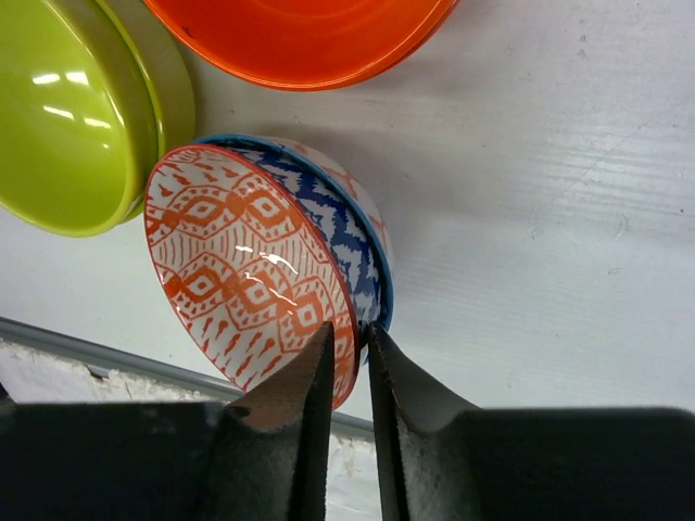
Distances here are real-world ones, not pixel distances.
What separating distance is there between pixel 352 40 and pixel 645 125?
0.383 ft

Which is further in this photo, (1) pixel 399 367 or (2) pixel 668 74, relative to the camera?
(2) pixel 668 74

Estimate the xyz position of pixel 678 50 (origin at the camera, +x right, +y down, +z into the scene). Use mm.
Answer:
(113, -76, 148)

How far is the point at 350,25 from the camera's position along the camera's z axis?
140mm

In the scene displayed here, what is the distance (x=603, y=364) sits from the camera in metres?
0.220

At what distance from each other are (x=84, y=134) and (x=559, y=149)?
22.1 centimetres

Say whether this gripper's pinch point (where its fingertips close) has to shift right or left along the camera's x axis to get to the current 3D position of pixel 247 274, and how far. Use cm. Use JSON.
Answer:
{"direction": "left", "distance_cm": 5.1}

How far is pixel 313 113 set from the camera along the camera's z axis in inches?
7.80

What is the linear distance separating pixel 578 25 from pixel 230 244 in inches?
6.48

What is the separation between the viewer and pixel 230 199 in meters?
0.185

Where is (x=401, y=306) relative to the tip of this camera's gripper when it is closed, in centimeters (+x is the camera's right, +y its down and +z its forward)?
(2.7, 0.4, 9.0)

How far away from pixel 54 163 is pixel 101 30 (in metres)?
0.095

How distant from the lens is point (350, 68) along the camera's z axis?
125mm

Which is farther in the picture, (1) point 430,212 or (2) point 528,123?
(1) point 430,212

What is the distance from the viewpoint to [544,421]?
0.033m

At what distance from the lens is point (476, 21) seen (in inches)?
6.33

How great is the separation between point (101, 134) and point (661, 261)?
266mm

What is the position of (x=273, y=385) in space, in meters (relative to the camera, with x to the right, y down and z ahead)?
(-0.017, 0.025, 0.088)

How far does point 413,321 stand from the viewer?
24.2 centimetres

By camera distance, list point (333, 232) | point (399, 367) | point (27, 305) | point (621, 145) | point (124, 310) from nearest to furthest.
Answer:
point (399, 367)
point (333, 232)
point (621, 145)
point (124, 310)
point (27, 305)

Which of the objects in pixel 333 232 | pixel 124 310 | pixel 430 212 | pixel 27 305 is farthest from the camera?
pixel 27 305

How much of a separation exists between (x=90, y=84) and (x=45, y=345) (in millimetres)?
279

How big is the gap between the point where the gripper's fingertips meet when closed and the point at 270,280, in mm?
68

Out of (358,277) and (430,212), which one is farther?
(430,212)

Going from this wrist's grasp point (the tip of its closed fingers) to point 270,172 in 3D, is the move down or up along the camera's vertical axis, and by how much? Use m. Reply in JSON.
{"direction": "up", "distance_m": 0.047}

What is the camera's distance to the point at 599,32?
15.2 cm

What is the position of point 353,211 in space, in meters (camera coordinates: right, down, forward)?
(-0.001, -0.019, 0.142)
